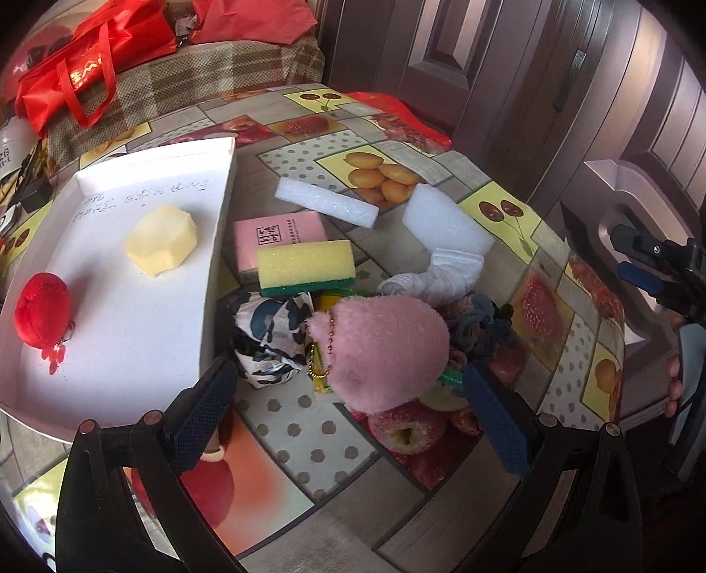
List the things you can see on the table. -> There is a white tray with a red item and a pale yellow piece in it, plus a yellow and green sponge, a pink packet, white foam pieces, a fluffy pink item, a white rolled cloth and a black-and-white crumpled item.
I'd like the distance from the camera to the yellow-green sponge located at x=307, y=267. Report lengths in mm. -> about 158 millimeters
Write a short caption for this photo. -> Gripper over a cluttered fruit-print tablecloth
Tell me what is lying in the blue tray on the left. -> The tray is white rather than blue, and it holds a red plush-like item and a pale yellow faceted piece.
